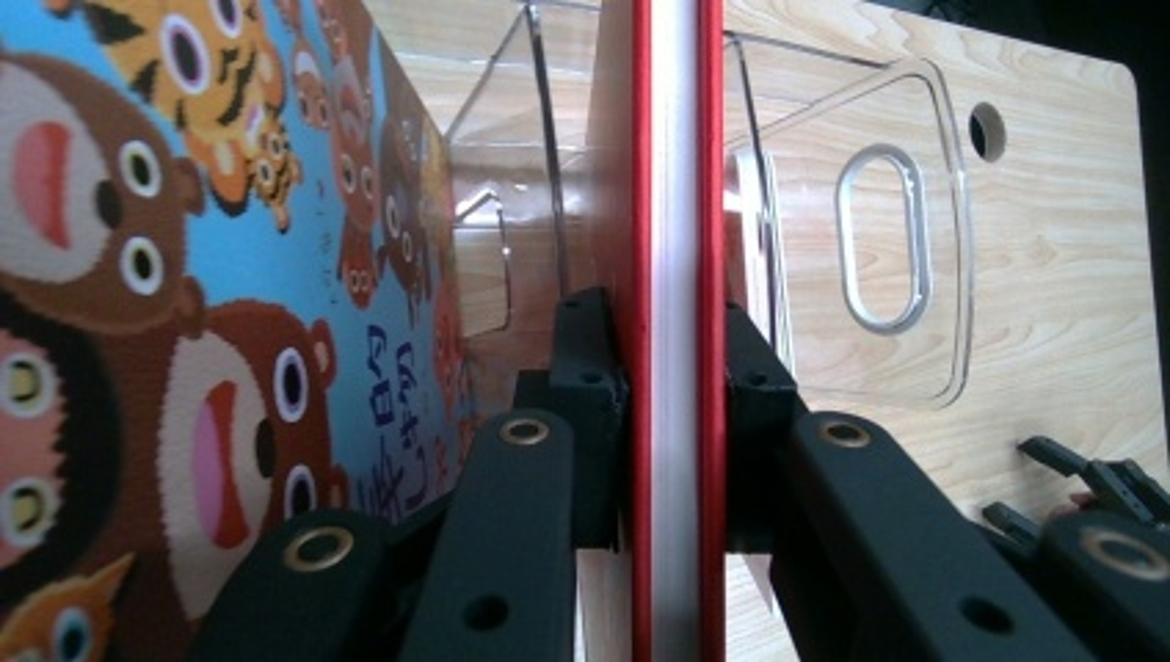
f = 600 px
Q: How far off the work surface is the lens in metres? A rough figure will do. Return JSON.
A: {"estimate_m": 0.29}
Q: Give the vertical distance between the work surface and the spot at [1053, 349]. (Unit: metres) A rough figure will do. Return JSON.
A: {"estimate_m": 0.00}
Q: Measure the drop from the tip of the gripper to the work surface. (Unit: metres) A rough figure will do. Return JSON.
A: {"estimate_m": 0.20}
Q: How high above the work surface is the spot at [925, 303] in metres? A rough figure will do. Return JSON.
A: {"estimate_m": 0.14}
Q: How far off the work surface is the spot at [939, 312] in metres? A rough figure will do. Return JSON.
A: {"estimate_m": 0.14}
